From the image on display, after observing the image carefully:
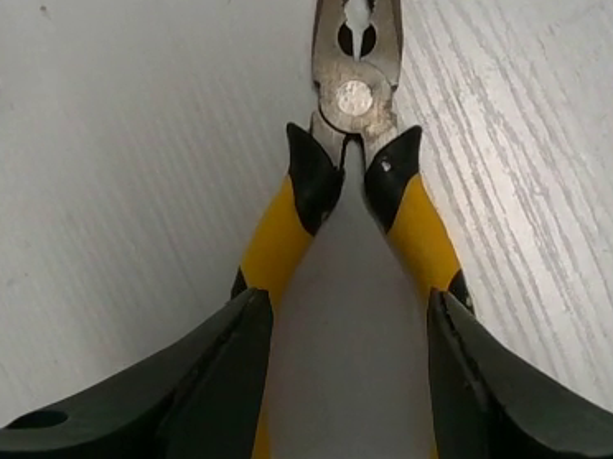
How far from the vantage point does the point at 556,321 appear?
0.166 meters

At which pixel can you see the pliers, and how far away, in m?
[355,99], 0.162 m

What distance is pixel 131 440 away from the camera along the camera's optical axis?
6.9 cm

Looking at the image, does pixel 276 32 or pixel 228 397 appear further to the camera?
pixel 276 32

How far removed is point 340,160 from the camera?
6.46 inches

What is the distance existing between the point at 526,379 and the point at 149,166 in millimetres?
120

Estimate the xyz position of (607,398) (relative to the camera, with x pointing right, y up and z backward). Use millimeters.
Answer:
(81, -46, -165)

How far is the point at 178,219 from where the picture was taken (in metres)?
0.178

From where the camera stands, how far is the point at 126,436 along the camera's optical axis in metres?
0.070

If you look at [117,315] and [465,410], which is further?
[117,315]

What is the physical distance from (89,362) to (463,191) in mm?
112

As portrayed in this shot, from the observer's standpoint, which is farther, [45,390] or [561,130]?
[45,390]

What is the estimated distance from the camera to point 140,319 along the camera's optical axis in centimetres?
18.1

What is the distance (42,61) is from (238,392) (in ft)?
0.372

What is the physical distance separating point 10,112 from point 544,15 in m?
0.144

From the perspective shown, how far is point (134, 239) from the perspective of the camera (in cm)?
18.0

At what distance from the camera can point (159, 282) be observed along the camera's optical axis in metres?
0.180

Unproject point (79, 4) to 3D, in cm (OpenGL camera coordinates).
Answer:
(-6.0, 6.0, -17.8)
